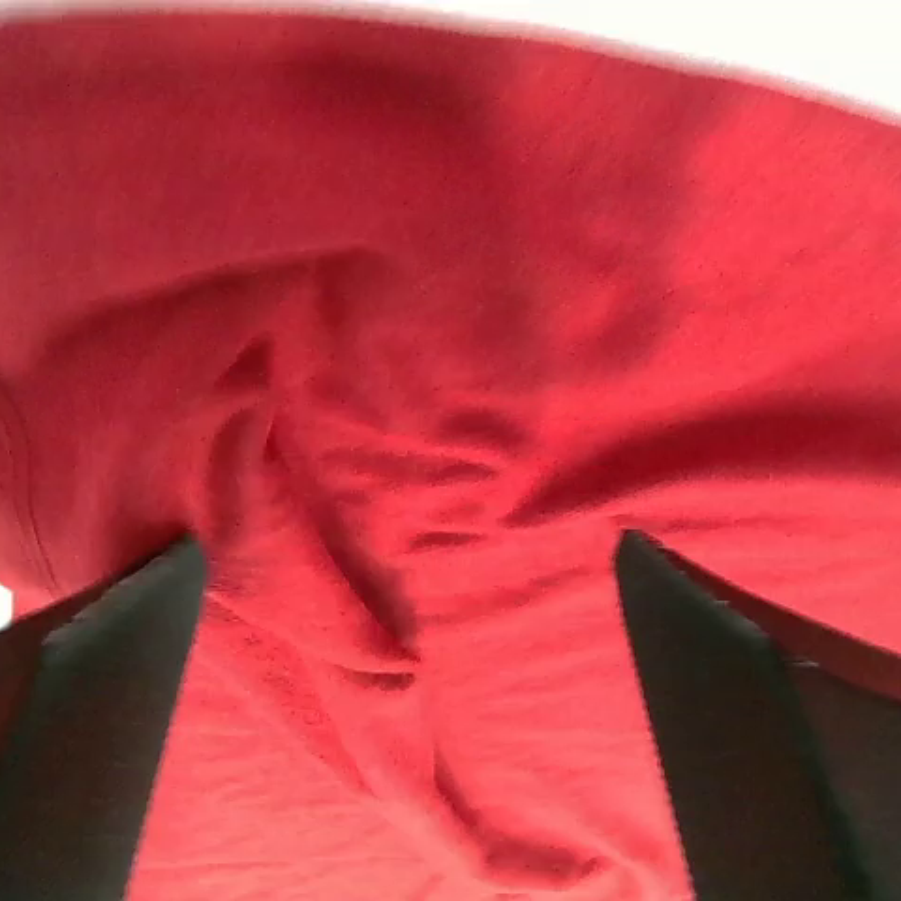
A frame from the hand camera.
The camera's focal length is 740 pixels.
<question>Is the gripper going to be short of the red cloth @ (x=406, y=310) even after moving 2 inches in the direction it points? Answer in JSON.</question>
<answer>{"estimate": false}</answer>
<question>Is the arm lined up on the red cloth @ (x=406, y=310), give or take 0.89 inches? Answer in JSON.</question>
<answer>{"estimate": false}</answer>
